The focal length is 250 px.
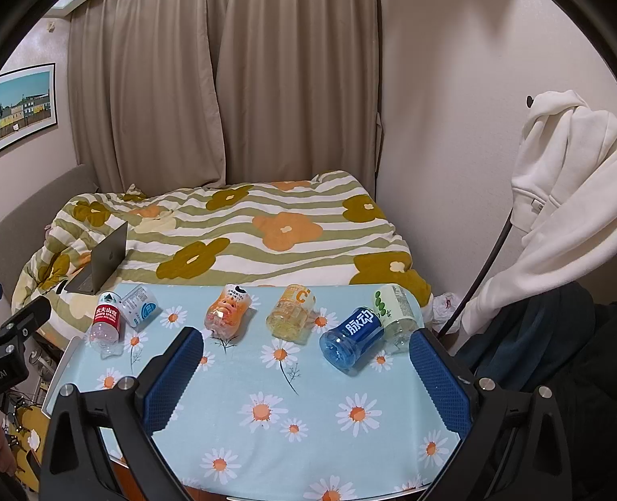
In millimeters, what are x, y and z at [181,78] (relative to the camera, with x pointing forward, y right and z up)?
(1047, -739, 1026)

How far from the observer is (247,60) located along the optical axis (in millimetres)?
1120

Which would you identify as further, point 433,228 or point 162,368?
point 433,228

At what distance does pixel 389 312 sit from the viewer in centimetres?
36.9

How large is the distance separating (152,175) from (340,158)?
52.91 inches

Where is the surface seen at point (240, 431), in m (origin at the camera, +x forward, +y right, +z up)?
(0.256, -0.090, -0.241)

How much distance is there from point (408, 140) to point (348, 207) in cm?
46.3

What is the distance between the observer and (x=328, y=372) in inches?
13.37

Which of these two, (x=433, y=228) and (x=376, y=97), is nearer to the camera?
(x=433, y=228)

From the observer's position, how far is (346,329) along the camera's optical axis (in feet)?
1.103

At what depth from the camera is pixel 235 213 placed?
3.539ft

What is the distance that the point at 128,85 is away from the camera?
1.022 m

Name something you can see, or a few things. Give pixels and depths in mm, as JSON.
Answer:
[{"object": "open laptop", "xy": [101, 266], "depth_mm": 703}, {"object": "table", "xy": [263, 461], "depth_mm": 222}, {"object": "bed", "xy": [243, 228], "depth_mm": 965}, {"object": "blue cup", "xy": [352, 340], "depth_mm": 322}]

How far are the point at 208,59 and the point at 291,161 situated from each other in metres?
0.862

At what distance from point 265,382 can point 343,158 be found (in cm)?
153.4

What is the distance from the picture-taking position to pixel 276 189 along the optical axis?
1.349 metres

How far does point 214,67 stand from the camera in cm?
107.6

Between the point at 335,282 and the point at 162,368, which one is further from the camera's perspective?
the point at 335,282
